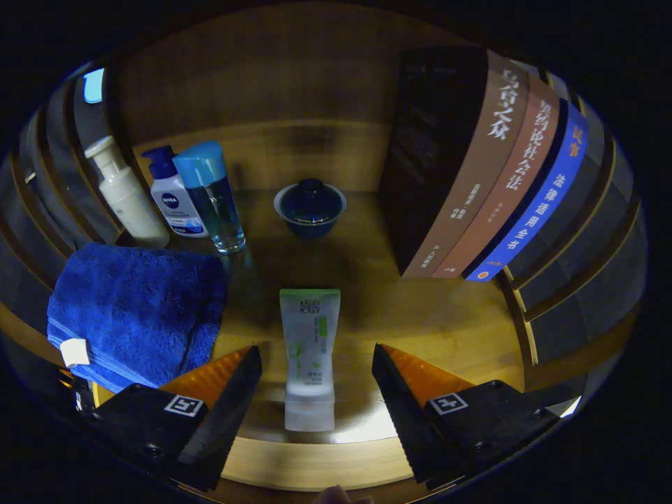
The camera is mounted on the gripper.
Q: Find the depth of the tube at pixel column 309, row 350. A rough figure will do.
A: Around 17 centimetres.
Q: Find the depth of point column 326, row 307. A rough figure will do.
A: Around 20 centimetres.
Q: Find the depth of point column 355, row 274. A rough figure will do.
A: Around 23 centimetres.
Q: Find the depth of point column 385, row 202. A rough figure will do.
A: Around 30 centimetres.
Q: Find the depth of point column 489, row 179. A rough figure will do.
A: Around 12 centimetres.
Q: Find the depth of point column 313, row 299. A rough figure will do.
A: Around 21 centimetres.
